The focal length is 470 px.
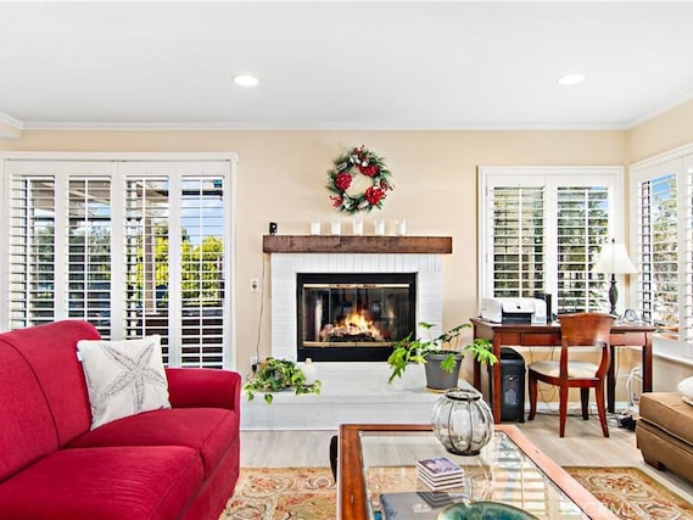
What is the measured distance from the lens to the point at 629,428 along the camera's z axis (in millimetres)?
3594

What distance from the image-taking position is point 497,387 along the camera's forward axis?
359 cm

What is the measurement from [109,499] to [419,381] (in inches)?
117

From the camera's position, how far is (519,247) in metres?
4.20

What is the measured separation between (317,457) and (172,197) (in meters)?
2.52

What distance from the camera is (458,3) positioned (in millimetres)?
2268

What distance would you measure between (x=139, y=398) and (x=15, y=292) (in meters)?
2.53

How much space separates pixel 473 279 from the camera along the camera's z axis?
166 inches

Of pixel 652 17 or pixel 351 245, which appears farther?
pixel 351 245

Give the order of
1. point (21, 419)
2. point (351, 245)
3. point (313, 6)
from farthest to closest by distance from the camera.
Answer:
point (351, 245), point (313, 6), point (21, 419)

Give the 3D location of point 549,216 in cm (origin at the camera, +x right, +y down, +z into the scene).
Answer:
(182, -39, 419)

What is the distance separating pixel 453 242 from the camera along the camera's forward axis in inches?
167

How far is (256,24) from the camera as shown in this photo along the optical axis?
8.11 ft

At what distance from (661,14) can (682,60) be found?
2.36 feet

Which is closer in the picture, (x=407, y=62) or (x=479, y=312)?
(x=407, y=62)

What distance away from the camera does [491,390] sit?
12.4 ft

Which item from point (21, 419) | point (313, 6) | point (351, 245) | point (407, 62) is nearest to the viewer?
point (21, 419)

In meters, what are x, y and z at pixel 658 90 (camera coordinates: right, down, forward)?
(2.27, -1.23, 3.41)

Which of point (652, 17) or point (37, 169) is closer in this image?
point (652, 17)

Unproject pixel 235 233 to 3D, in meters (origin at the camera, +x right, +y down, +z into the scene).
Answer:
(-0.99, -0.24, 4.17)

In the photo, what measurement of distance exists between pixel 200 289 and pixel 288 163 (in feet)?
4.46

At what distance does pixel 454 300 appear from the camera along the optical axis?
4.23 m

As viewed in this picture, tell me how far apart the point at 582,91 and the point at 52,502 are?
385cm
